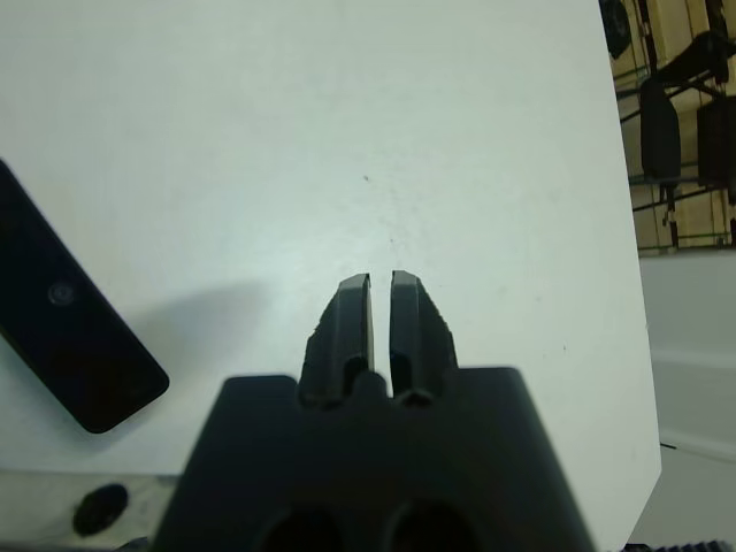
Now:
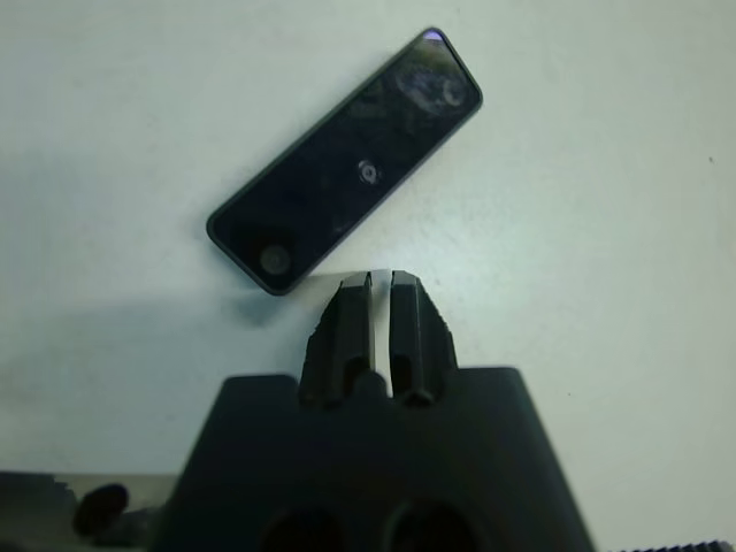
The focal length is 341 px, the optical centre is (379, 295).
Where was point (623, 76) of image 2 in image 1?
[236, 124]
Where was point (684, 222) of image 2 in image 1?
[349, 240]
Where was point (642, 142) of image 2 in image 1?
[277, 181]
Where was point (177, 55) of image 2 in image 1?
out of view
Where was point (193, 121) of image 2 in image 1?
out of view
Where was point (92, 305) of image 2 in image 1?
out of view
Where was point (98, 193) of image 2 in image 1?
out of view
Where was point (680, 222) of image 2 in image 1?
[343, 242]
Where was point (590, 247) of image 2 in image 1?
[246, 288]
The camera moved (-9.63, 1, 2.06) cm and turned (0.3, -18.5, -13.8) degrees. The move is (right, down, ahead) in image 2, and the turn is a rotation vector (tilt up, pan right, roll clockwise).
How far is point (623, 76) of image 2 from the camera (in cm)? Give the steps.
Match in image 1: (236, 124)
Lens distortion: small
Corrected for the turn = (236, 124) rotated by (-0.3, 18.5, 13.8) degrees = (394, 121)
Disparity in x = 394 - 623 = -229 px
Pixels from centre = 394 - 379 = 15 px
Depth = (focal length · move right - pixels from centre · move ahead) / disparity = (341 · (-9.63) - 15 · 2.06) / (-229) = (-3283.83 - 30.9) / (-229) = -3314.73 / (-229) = 14.5 cm
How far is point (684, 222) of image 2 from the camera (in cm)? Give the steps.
Match in image 1: (349, 240)
Lens distortion: small
Corrected for the turn = (349, 240) rotated by (-0.3, 18.5, 13.8) degrees = (474, 248)
Disparity in x = 474 - 684 = -210 px
Pixels from centre = 474 - 379 = 95 px
Depth = (focal length · move right - pixels from centre · move ahead) / disparity = (341 · (-9.63) - 95 · 2.06) / (-210) = (-3283.83 - 195.7) / (-210) = -3479.53 / (-210) = 16.6 cm
